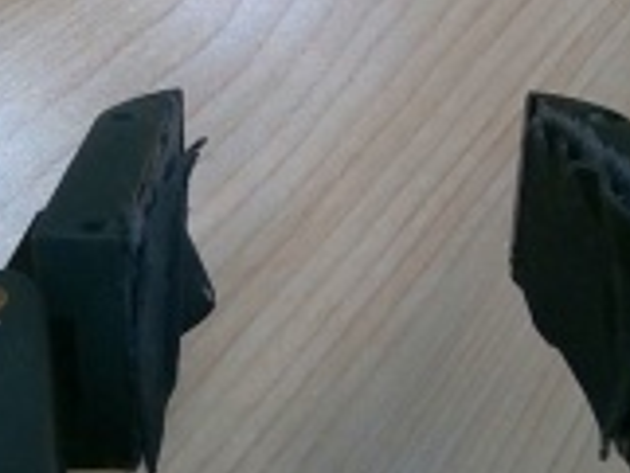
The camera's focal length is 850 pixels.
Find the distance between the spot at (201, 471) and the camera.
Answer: 5.8 in
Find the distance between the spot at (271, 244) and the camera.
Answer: 6.3 in
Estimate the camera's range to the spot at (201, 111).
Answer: 6.4 in
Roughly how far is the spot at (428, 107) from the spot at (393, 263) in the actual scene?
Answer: 1.4 in
